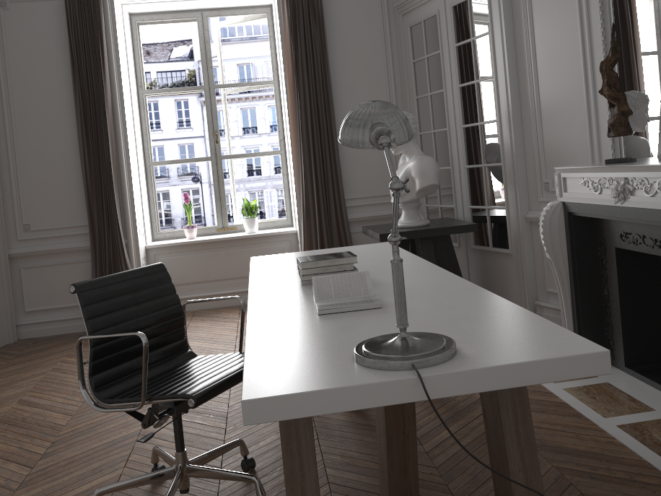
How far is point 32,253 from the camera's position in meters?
5.77

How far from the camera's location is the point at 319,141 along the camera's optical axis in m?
5.84

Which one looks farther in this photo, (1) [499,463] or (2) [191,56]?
(2) [191,56]

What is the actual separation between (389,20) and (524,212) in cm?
247

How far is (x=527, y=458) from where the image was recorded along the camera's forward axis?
1.92 meters

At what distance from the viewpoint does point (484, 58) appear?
4.78 meters

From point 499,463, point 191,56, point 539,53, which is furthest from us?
point 191,56

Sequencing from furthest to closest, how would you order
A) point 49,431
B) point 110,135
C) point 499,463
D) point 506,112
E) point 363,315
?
point 110,135
point 506,112
point 49,431
point 363,315
point 499,463

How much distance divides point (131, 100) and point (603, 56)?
14.1 feet

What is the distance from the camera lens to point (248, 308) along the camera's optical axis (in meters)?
2.50

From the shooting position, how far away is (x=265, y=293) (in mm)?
2782

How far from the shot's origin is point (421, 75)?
18.5 feet

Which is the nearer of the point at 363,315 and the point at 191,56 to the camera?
the point at 363,315

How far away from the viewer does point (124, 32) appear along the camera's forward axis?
6007 millimetres

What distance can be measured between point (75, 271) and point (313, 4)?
3.28 meters

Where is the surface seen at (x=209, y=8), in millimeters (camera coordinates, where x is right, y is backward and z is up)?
(-1244, -6359, 2457)

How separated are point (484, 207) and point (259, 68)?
5.34 metres

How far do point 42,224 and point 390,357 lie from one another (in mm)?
5019

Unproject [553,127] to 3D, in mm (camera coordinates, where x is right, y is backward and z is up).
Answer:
(1530, -4299, 824)

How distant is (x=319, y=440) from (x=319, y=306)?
3.42ft

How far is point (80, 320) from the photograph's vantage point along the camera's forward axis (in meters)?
5.90

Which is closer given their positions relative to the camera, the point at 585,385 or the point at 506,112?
the point at 585,385

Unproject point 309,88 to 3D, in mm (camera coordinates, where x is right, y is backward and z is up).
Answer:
(-193, -5850, 1488)
